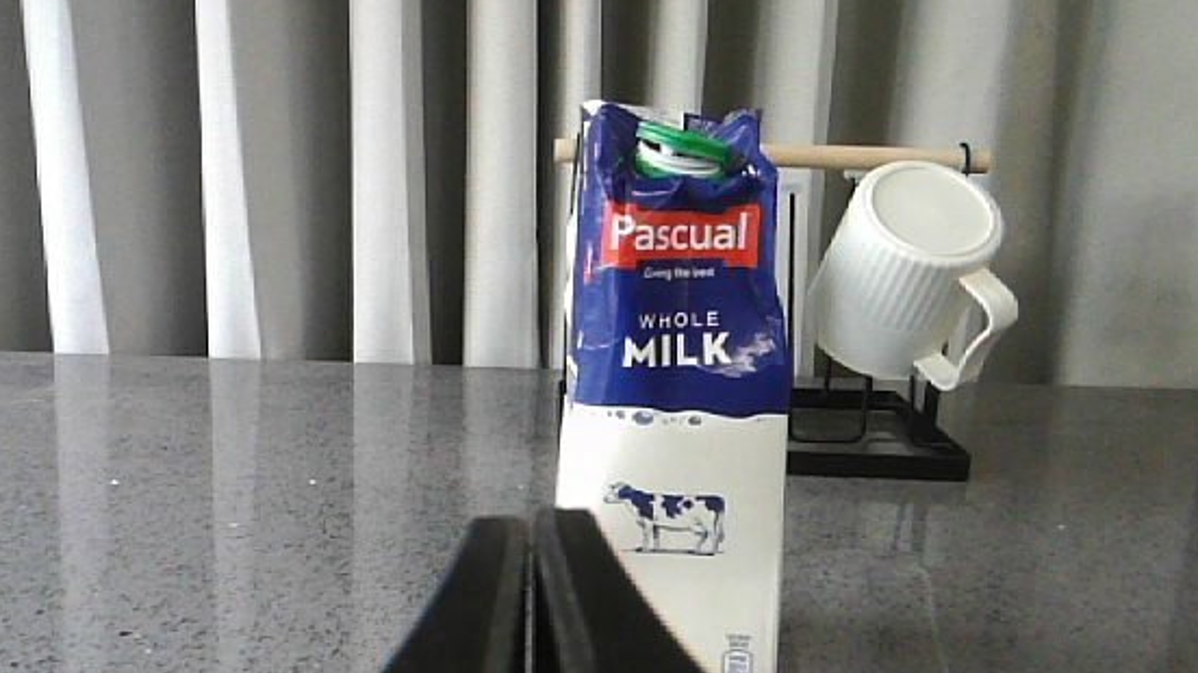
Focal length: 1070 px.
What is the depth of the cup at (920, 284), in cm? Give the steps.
Real size ≈ 11.5 cm
Endpoints: (877, 376), (970, 180)
Size in pixels = √((970 - 877)² + (376 - 180)²) = 217 px
Depth = focal length × real size / size in pixels = 1070 × 11.5 / 217 = 56.7 cm
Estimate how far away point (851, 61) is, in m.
0.77
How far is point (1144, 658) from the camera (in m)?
0.41
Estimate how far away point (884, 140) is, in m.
0.78
